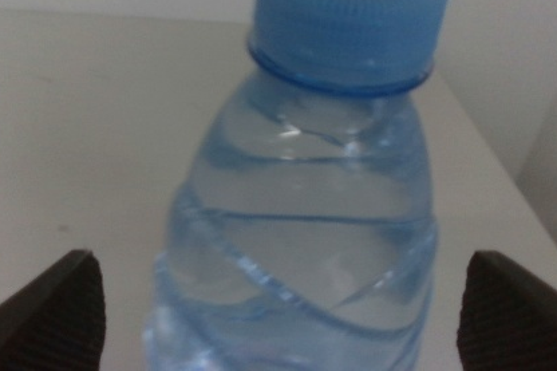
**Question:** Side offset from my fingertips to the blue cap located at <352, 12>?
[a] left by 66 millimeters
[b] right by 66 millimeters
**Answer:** b

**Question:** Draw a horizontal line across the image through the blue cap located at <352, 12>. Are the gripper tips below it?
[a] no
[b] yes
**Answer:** b

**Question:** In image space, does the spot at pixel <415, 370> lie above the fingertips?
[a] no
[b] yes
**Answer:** a

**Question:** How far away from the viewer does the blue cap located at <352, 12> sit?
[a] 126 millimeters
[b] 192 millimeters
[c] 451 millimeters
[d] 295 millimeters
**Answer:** c

